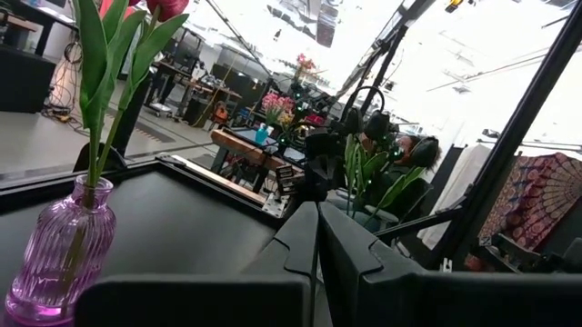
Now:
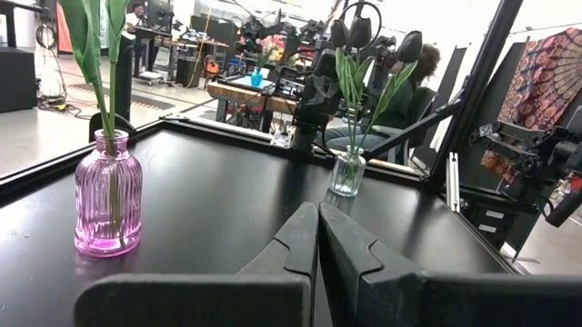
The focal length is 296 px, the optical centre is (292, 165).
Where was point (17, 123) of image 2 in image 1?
[15, 124]
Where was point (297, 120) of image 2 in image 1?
[293, 191]
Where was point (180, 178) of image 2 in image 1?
[158, 231]
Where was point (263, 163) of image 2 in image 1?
[250, 230]
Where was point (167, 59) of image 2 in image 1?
[181, 96]
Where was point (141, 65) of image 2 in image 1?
[155, 96]
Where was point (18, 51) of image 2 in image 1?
[43, 59]
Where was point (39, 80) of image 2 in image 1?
[52, 88]
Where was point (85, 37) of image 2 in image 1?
[97, 84]
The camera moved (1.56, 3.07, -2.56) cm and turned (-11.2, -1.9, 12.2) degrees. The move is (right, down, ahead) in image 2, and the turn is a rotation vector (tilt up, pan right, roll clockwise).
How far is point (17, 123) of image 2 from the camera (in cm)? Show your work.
In image 1: (15, 124)
Lens distortion: small
Without the rotation = (15, 124) rotated by (11.2, 1.9, -12.2) degrees = (17, 125)
Parallax in y = 125 - 123 = 2 px, too small to triangulate
Estimated depth ~ 259.2 cm
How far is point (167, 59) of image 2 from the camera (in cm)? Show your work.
In image 1: (181, 96)
Lens distortion: small
Without the rotation = (181, 96) rotated by (11.2, 1.9, -12.2) degrees = (167, 59)
Parallax in x = 167 - 167 = 0 px, too small to triangulate
Estimated depth ~ 572.5 cm
